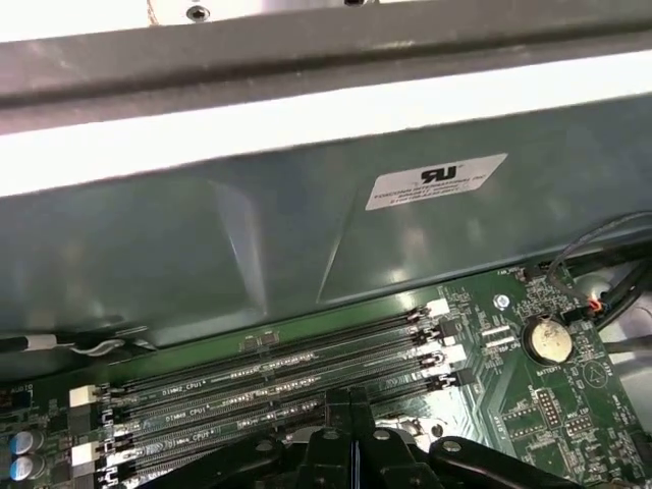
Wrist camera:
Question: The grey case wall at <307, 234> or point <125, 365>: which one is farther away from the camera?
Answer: point <125, 365>

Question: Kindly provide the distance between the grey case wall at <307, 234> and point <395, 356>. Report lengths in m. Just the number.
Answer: 0.105

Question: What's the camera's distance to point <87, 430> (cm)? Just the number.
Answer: 14.7

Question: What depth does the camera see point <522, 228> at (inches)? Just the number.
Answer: 5.8

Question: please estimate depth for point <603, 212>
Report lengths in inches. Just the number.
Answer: 6.0

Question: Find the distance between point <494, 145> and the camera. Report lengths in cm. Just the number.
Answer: 8.0

